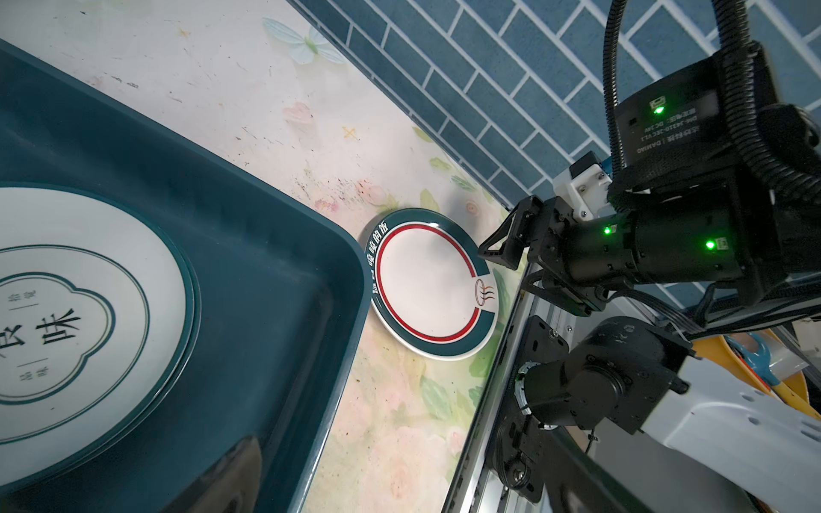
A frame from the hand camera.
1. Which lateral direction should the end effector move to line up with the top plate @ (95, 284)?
left
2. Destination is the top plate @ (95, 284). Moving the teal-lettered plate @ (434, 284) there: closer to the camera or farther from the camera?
closer
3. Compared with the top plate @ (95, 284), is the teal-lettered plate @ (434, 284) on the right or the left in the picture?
right
